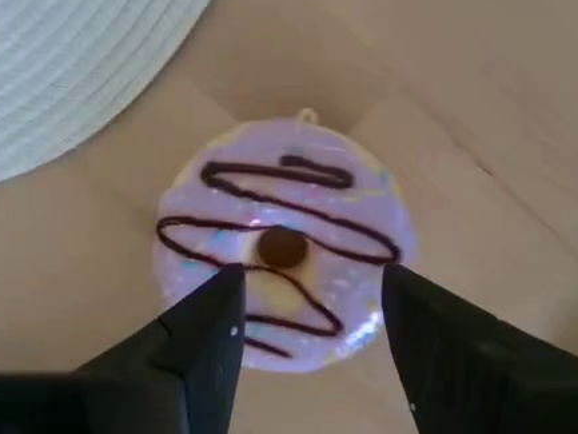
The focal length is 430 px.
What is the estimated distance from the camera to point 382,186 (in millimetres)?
119

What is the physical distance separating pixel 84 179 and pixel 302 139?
80mm

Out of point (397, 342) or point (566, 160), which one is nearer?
point (397, 342)

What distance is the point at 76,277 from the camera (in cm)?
15.5

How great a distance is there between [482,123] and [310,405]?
0.392ft

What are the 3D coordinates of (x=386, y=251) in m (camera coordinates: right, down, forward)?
(0.027, 0.009, 0.120)

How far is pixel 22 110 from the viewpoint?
0.139m

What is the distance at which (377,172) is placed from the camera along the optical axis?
119mm

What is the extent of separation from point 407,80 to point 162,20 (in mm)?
81

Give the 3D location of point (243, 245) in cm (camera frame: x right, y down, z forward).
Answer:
(-1.3, 0.8, 12.0)

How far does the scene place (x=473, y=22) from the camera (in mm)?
139

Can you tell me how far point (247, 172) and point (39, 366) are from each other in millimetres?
117

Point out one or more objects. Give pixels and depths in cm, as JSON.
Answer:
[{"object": "pink donut", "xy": [282, 235], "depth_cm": 12.0}]

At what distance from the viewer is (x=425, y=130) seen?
0.146m

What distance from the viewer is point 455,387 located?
0.074 metres

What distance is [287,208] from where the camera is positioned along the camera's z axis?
0.118 metres

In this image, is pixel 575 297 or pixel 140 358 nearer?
pixel 140 358
